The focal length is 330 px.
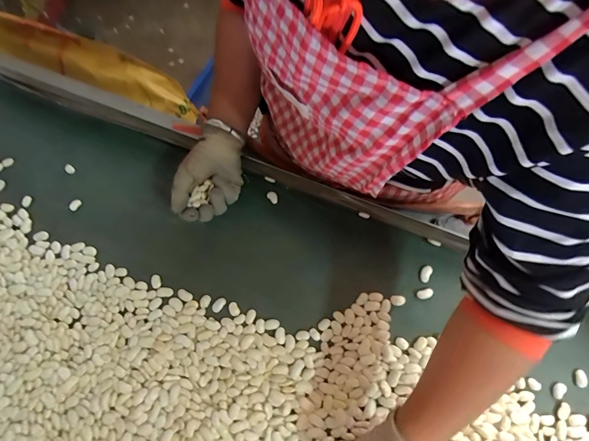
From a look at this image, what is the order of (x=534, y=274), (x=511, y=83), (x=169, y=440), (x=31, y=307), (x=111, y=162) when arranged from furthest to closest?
(x=111, y=162) > (x=31, y=307) > (x=169, y=440) > (x=534, y=274) > (x=511, y=83)

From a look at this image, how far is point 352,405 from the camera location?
44.3 centimetres

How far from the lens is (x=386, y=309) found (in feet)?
1.54

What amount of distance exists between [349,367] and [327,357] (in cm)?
3.2

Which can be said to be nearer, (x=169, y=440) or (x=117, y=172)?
(x=169, y=440)

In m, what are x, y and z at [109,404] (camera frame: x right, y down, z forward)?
(-0.240, 0.239, 0.431)

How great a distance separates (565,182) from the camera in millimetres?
202

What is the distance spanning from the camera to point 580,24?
0.15 m

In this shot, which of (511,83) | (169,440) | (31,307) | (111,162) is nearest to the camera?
(511,83)

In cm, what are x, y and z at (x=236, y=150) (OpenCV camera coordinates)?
(-8.1, -9.8, 46.6)

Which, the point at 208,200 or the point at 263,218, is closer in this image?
the point at 208,200

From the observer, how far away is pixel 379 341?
0.46 metres

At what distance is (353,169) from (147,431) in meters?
0.41

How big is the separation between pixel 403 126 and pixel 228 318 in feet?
1.16

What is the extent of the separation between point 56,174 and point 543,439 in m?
0.81

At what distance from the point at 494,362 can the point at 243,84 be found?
0.43 meters

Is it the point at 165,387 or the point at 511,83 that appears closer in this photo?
the point at 511,83

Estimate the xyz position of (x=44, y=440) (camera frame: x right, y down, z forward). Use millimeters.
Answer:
(-314, 276, 417)

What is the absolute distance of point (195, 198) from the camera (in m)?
0.46

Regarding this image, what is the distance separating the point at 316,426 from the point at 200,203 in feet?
1.11

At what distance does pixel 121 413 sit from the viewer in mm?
429

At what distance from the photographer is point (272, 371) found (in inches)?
17.81

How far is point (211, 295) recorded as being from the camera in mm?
485
